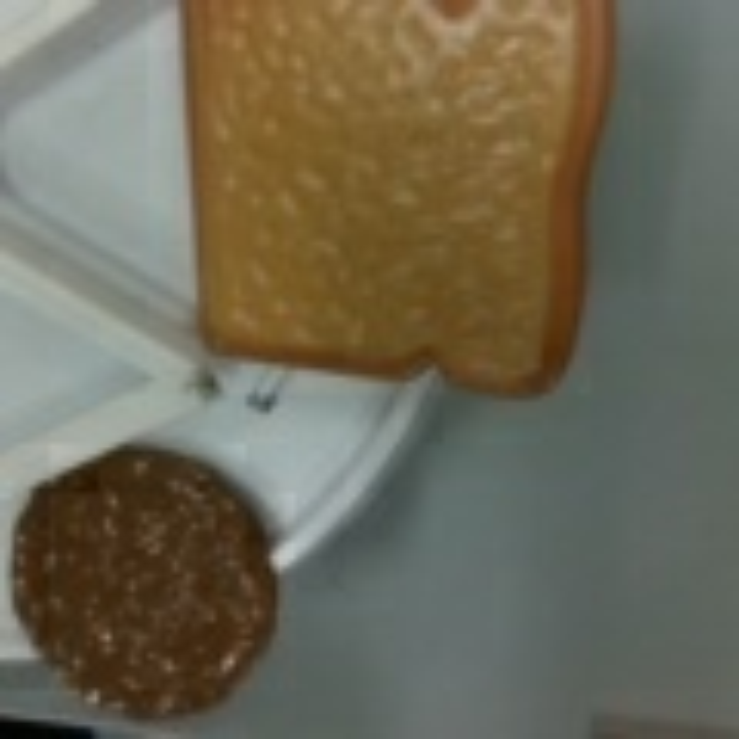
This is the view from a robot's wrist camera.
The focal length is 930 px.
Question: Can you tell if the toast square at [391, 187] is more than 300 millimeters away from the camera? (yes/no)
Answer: no

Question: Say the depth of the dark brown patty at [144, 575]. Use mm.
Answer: 238 millimeters

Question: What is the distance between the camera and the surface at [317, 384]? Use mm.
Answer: 222 millimeters

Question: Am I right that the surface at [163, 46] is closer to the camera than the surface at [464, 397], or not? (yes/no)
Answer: yes

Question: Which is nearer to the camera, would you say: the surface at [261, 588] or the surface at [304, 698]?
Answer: the surface at [261, 588]

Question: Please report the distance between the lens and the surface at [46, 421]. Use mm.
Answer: 233 millimeters

